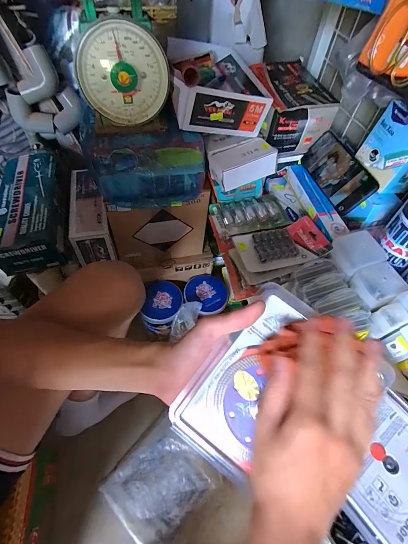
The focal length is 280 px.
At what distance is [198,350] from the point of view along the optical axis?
0.898 feet

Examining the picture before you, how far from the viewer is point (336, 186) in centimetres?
50.3

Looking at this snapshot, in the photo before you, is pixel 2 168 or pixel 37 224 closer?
pixel 37 224

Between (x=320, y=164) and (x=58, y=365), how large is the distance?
0.541 metres

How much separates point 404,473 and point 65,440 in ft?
2.373

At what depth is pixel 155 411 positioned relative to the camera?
0.698 metres

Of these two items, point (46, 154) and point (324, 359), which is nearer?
point (324, 359)

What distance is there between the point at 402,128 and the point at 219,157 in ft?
0.952

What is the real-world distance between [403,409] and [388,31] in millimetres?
492

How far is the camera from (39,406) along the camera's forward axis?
1.265ft

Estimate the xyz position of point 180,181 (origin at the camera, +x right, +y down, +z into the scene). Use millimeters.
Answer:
(-45, -170, 506)

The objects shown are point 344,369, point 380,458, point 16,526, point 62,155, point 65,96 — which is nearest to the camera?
point 344,369

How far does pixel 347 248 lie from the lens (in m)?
0.440

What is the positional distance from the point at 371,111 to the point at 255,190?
0.902 feet

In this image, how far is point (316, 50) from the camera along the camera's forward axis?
610 millimetres

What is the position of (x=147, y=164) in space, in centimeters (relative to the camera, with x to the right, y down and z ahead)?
(-10.0, -19.0, 47.5)

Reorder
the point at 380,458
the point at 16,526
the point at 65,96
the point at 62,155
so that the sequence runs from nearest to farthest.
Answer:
the point at 380,458
the point at 16,526
the point at 65,96
the point at 62,155

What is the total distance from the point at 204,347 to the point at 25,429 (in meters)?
0.292

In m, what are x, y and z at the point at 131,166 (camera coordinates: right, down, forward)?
(-0.127, -0.186, 0.472)

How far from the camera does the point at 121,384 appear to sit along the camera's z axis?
29.7 centimetres

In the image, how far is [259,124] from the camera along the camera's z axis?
498 mm

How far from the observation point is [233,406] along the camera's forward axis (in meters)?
0.274

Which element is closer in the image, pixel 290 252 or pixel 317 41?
pixel 290 252
